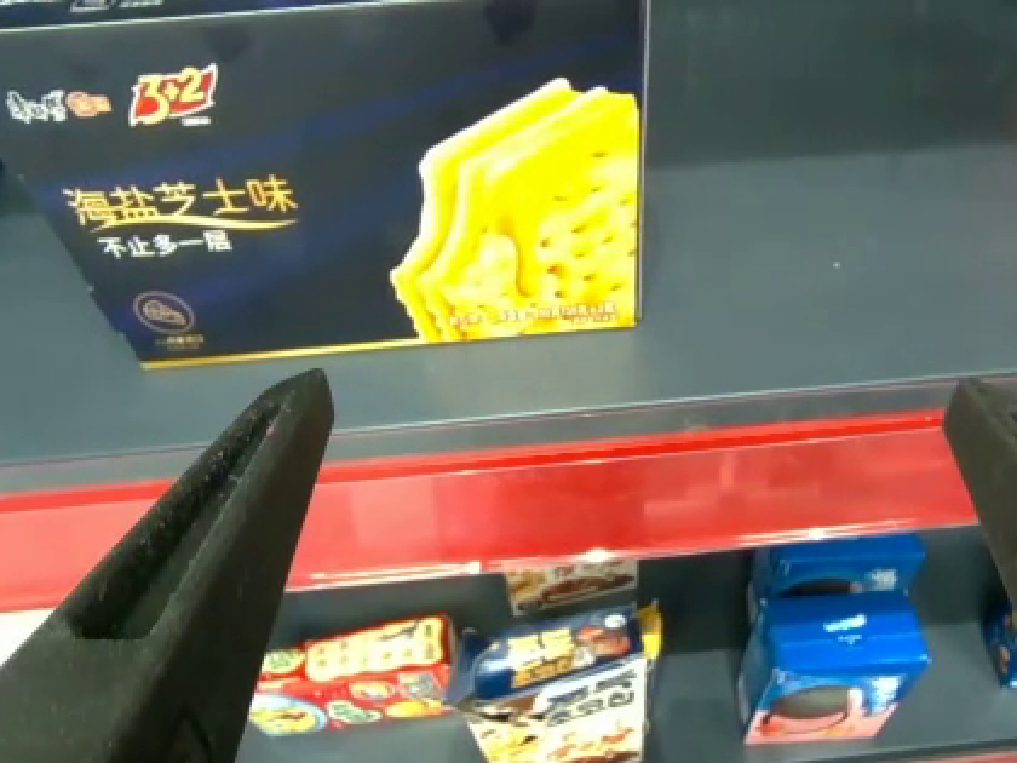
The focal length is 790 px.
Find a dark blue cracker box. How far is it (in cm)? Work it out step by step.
Pixel: (359, 197)
Opposite edges: (27, 182), (640, 182)
Size in pixels = 640 - 27 = 613 px
True size ≈ 15.7 cm
Distance from the camera = focal length * true size / size in pixels = 790 * 15.7 / 613 = 20.2 cm
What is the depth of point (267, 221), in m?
0.211
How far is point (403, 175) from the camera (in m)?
0.203
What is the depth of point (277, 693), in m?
0.520
